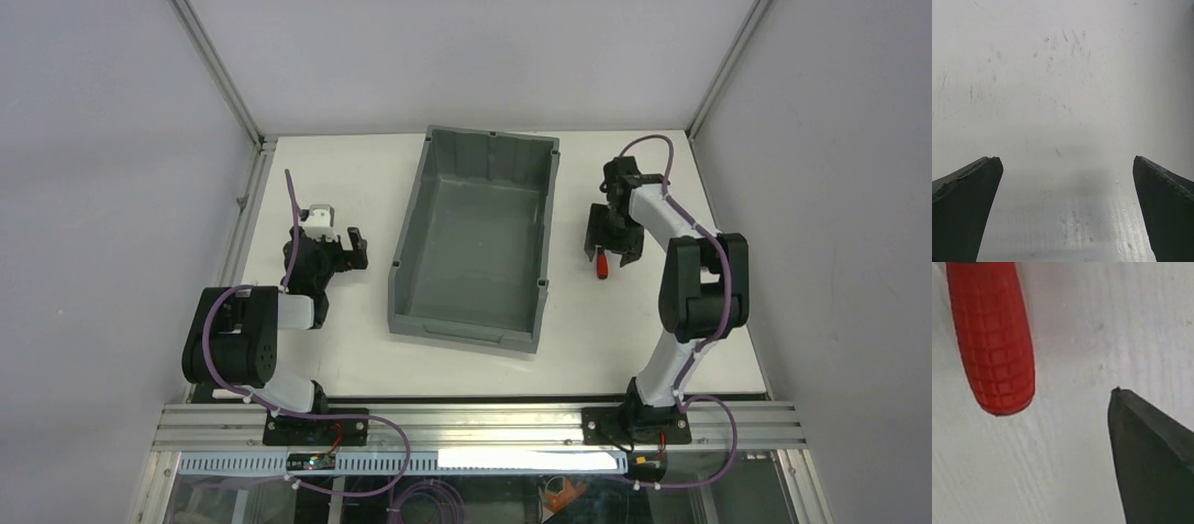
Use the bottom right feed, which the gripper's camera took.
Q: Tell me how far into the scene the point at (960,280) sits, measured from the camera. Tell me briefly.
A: About 14.9cm.
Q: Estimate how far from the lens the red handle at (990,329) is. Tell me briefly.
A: That's 15.6cm.
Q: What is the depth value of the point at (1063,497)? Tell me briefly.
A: The depth is 24.9cm.
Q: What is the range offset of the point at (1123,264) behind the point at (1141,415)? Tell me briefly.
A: It's 4.5cm farther away.
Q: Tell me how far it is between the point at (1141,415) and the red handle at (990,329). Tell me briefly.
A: Somewhere around 5.4cm.
